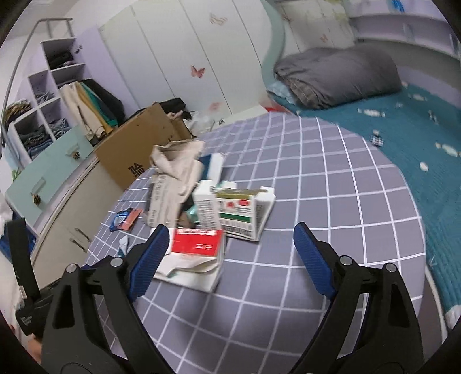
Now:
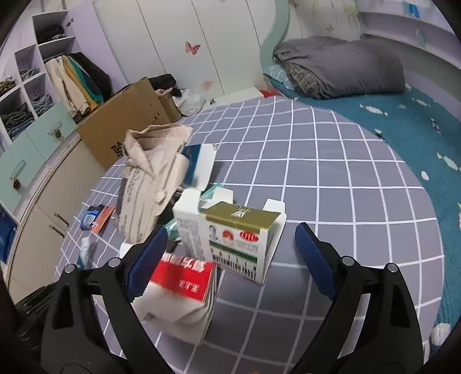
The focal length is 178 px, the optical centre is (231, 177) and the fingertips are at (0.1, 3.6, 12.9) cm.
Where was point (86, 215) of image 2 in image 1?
[116, 217]
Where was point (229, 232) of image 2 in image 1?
[231, 202]
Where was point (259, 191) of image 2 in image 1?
[256, 183]
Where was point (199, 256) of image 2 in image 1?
[212, 229]
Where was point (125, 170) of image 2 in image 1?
[151, 179]
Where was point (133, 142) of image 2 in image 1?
[159, 154]
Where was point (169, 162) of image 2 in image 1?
[188, 166]
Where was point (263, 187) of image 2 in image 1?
[259, 181]
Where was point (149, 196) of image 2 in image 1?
[174, 192]
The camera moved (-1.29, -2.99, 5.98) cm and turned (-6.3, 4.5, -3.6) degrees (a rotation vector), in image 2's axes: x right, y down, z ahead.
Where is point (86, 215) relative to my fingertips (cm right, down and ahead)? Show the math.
Match in image 1: (116, 217)
Lens distortion: too large to triangulate
Estimated depth ≈ 21.0 cm
Right of the camera ≈ -23.3 cm
Down from the camera ≈ 6.2 cm
Offset = (right, down, depth) − fingertips = (-23.3, 6.2, 21.0) − (0.1, 3.6, 12.9) = (-23.4, 2.6, 8.1) cm
If I closed now, would that point be between the fingertips? no
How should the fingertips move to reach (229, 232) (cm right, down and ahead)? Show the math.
Match in image 1: (231, 202)
Lens distortion: small
With the camera's turn undone = (231, 202) rotated by (6.3, -4.5, 3.6) degrees = (216, 182)
Disparity in y = 182 − 232 = -50 px
Pixels from centre = 182 − 177 = 5 px
Depth = (focal length × move down − pixels from centre × move ahead) / disparity = (178 × (-2.99) − 5 × 5.98) / (-50) = (-532.22 − 29.9) / (-50) = -562.12 / (-50) = 11.2 cm
Right of the camera = (x − centre x) × depth / focal length = (229 − 231) × 11.2 / 178 = -0.1 cm
Down from the camera = (y − centre y) × depth / focal length = (232 − 177) × 11.2 / 178 = 3.5 cm
Offset = (right, down, depth) − fingertips = (-0.1, 3.5, 11.2) − (0.1, 3.6, 12.9) = (-0.2, -0.1, -1.7) cm
If I closed now, would that point be between the fingertips? yes
